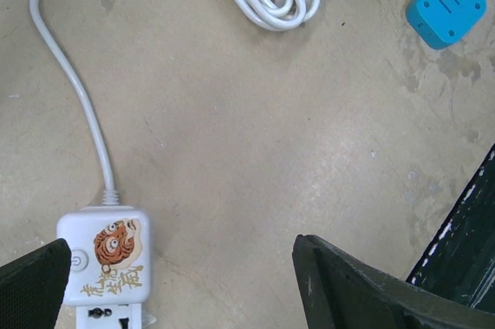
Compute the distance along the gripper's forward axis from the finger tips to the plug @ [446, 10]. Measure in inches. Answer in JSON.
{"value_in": 10.5}
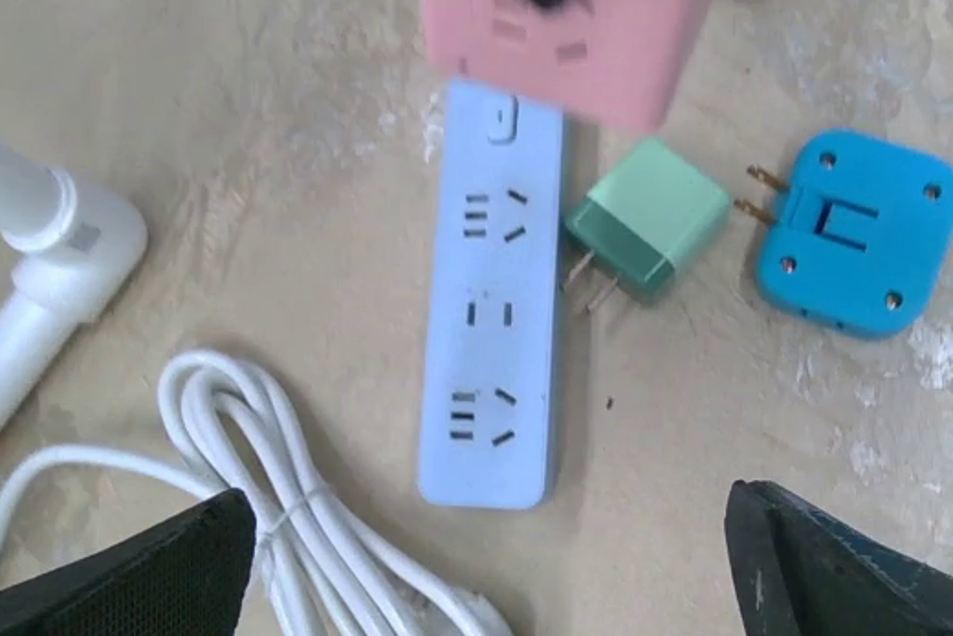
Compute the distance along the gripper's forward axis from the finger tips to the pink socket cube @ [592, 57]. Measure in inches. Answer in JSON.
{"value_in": 3.0}
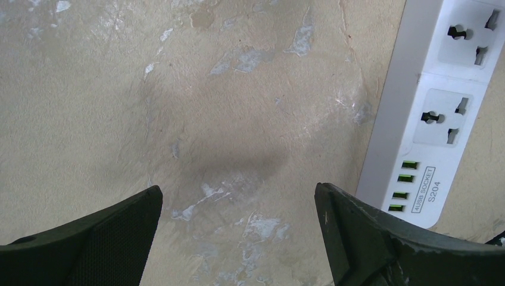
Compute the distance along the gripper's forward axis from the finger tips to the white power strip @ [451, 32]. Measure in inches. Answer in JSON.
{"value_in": 2.6}
